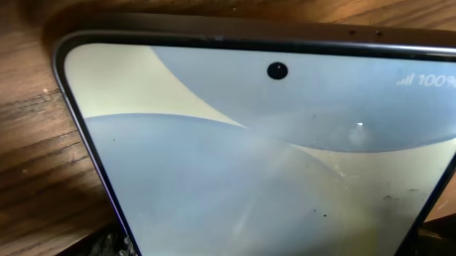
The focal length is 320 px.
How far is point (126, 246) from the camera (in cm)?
8.8
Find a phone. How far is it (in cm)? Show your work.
Pixel: (280, 134)
Edge pixels: (89, 152), (454, 171)
Span in the image = √((454 - 89)² + (171 - 152)²) = 365 px
Real span ≈ 7.7 cm
Depth = focal length × real span / span in the image = 320 × 7.7 / 365 = 6.8 cm
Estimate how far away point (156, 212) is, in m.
0.077
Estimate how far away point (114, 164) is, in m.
0.068
